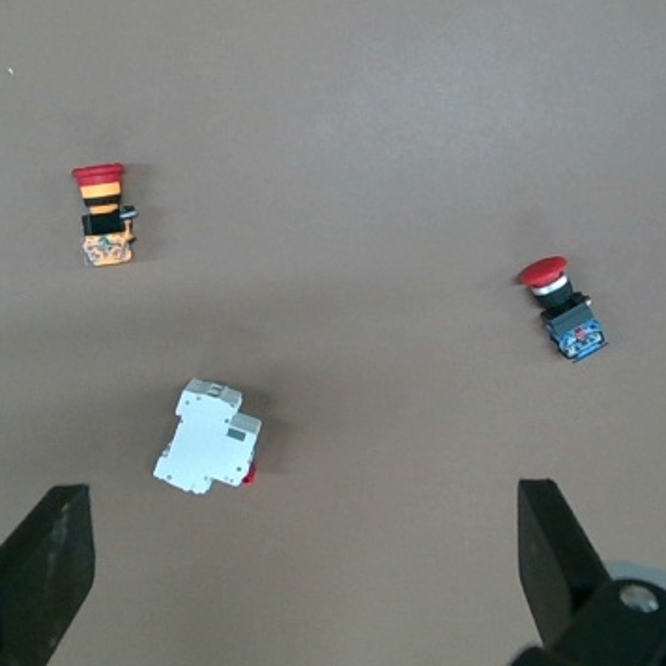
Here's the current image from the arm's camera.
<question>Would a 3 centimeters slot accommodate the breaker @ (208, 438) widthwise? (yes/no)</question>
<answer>No</answer>
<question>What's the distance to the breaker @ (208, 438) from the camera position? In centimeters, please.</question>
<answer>The breaker @ (208, 438) sits about 55.5 centimeters away.</answer>
